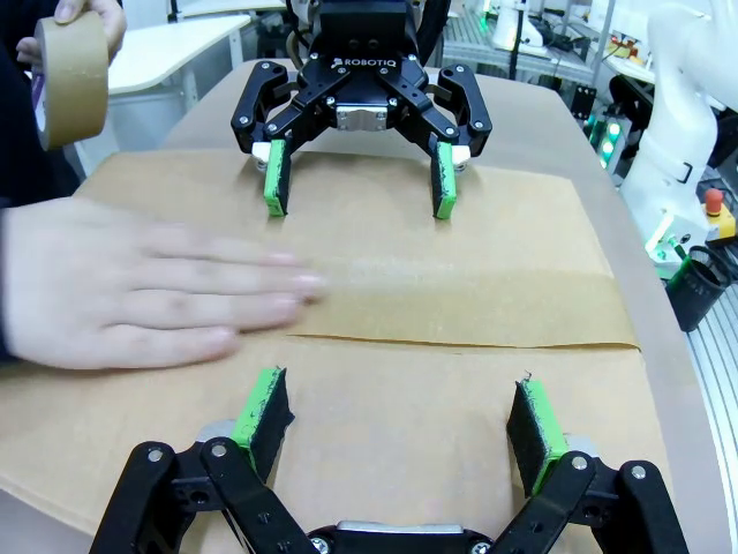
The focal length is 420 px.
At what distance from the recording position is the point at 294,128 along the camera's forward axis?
0.224 m

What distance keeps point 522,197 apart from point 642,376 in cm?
13.1

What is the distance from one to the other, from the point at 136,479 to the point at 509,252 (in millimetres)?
193

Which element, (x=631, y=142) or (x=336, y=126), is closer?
(x=336, y=126)

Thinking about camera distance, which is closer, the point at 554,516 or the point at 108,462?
the point at 554,516

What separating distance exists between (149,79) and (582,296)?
86.0cm

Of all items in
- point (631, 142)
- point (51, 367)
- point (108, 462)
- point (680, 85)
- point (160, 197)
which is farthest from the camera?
point (631, 142)

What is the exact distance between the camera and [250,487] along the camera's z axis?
0.272 ft

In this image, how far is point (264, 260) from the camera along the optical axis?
18.9cm

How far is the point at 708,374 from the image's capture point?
429 millimetres

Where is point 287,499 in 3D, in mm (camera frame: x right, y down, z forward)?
(-27, 71, 124)

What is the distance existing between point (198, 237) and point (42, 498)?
0.133 metres

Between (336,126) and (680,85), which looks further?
(680,85)

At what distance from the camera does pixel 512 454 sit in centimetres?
13.2

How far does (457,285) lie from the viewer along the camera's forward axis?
0.639 ft

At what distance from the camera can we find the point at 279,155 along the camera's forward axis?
0.215 meters

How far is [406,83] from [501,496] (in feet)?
0.704

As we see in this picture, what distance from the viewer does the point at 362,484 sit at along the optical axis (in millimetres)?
131

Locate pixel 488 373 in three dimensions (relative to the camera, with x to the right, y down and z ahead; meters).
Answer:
(0.048, 0.036, 0.163)

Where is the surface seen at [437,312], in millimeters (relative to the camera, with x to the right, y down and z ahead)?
(30, 13, 184)

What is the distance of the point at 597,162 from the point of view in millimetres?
493

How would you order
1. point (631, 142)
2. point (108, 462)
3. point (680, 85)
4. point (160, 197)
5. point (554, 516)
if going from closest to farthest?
point (554, 516), point (108, 462), point (160, 197), point (680, 85), point (631, 142)

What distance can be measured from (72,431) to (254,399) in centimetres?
9.1
